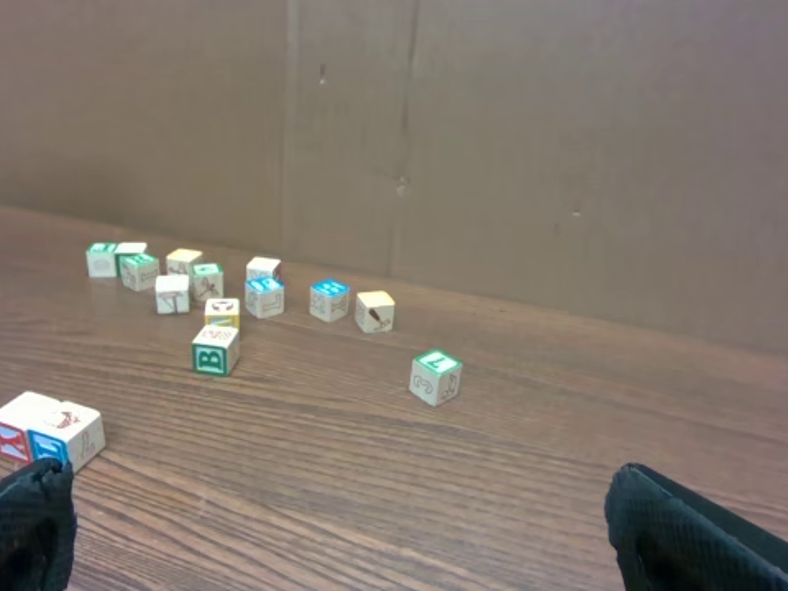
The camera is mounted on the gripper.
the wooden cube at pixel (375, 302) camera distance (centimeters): 52.0
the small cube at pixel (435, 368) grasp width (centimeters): 3.8
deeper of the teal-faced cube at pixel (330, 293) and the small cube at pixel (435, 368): teal-faced cube
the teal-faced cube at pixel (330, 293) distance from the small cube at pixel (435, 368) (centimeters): 15.5
